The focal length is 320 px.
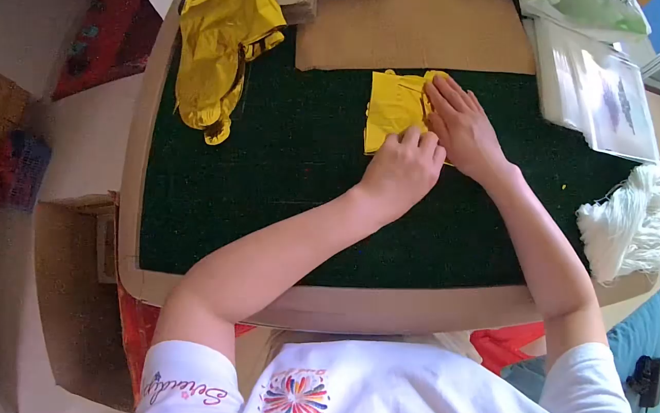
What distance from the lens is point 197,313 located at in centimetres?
26.2

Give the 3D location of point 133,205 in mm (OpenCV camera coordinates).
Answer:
(-304, -1, 418)

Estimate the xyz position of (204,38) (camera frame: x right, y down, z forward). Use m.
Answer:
(-0.203, -0.259, 0.417)

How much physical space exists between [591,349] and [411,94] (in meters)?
0.389

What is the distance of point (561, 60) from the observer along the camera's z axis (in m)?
0.371

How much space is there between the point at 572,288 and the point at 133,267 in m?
0.586

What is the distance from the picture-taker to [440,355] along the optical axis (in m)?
0.307

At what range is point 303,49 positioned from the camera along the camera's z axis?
0.430 m

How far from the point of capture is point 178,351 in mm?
212

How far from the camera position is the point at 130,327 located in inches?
15.80

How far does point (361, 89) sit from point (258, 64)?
169mm

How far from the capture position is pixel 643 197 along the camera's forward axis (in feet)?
1.010

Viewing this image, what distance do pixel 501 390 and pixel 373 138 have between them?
33.0cm

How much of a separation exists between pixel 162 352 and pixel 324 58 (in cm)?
41.3

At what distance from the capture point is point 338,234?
318 mm

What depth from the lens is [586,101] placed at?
0.357 metres

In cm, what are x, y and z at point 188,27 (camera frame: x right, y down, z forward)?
(-24.0, -28.7, 42.0)
